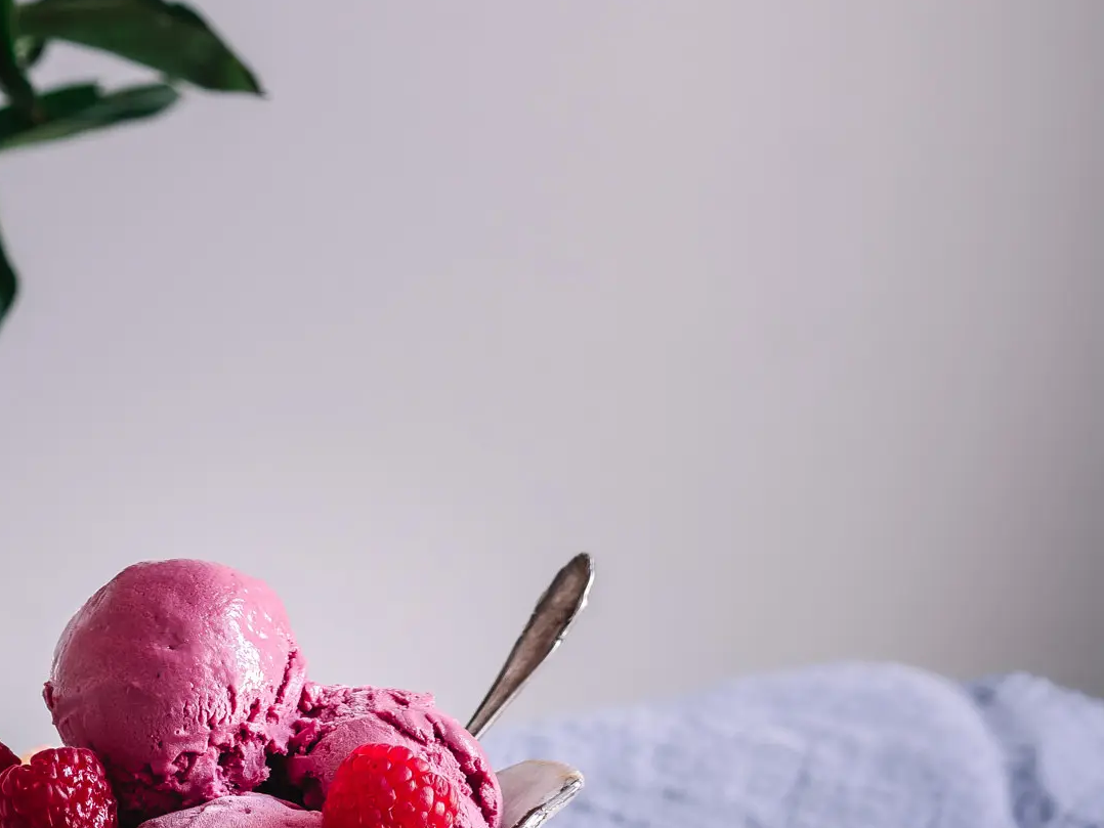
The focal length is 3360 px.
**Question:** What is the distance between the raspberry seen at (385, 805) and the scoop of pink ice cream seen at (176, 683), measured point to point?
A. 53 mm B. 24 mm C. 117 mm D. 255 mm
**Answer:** A.

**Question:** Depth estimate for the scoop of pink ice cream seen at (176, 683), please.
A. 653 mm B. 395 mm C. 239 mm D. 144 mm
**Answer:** A.

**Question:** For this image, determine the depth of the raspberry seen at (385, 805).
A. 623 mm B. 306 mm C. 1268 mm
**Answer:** A.

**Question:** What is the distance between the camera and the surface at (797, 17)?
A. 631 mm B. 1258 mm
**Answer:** B.

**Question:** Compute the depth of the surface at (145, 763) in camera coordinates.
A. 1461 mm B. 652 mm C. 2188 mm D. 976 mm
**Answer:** B.

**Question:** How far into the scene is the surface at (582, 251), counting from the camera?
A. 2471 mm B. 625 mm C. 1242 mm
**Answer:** C.

